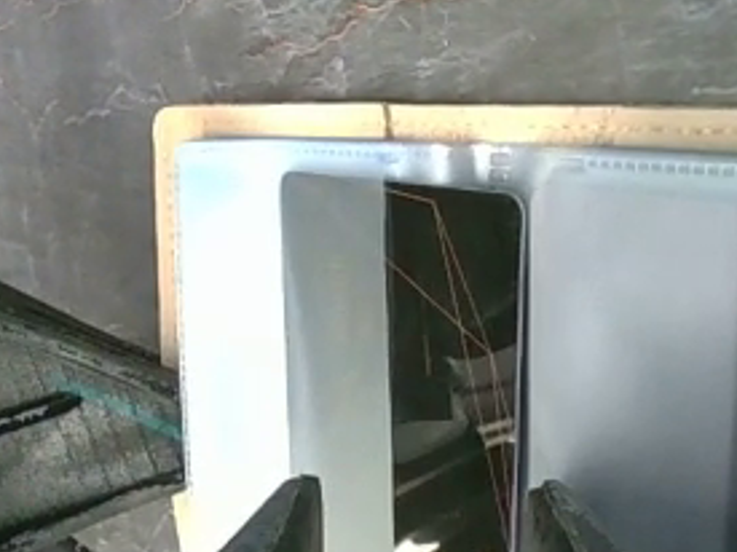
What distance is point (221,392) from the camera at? 199 millimeters
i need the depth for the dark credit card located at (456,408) 161 millimeters
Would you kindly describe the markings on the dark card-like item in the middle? Thin orange lines
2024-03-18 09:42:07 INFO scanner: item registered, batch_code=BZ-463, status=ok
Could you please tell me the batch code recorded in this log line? The batch code recorded is BZ-463.
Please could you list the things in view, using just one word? Cardholder
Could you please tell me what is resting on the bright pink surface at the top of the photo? The surface at the top is actually grey rather than pink, and a tan-edged item with clear sleeves rests on it.
